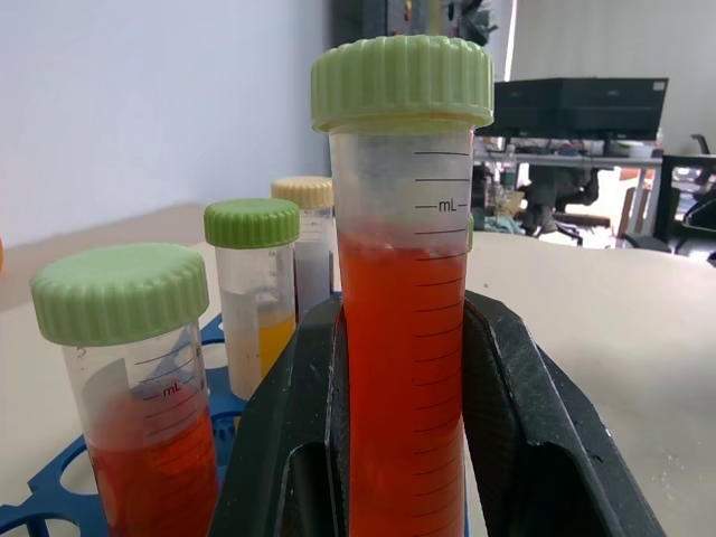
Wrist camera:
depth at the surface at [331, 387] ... 6.5 centimeters
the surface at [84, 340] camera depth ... 8.6 centimeters
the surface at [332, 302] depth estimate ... 9.2 centimeters
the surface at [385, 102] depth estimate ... 7.1 centimeters
